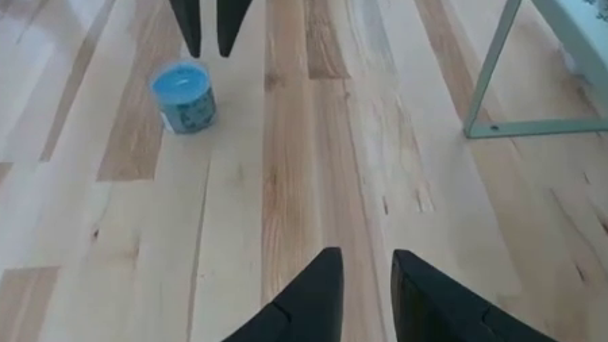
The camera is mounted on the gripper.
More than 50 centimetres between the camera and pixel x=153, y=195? no
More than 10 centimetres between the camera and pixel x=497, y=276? yes
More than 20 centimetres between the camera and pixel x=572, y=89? yes
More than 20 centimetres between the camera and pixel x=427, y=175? yes
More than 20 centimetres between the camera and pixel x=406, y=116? yes
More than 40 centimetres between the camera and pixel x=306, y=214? no
